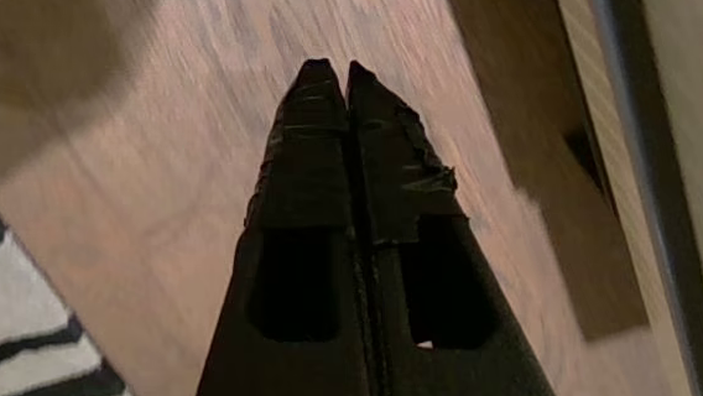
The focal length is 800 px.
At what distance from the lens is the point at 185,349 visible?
2.372 feet

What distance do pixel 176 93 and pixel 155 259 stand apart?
15.5cm

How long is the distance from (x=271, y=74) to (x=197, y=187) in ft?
0.37

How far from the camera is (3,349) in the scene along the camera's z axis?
0.70 meters

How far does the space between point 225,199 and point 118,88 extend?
12.7 centimetres

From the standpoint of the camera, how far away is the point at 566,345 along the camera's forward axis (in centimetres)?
75.7

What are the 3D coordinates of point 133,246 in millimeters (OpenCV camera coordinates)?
(-182, 40, 657)

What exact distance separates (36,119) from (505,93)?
0.35 metres

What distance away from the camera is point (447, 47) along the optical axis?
58.9 centimetres

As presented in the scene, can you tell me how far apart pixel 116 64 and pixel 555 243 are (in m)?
0.39

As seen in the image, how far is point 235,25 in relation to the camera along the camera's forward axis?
1.844 feet

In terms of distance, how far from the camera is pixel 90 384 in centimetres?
73.0

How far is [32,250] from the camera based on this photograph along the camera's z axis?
64.7 cm

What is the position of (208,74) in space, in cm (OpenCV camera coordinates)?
(-10.6, -9.1, 58.2)

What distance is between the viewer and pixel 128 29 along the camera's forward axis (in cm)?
55.5

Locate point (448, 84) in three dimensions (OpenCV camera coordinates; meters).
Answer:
(0.071, -0.085, 0.605)

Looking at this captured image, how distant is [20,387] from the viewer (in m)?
0.72

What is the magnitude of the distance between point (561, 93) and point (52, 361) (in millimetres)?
490
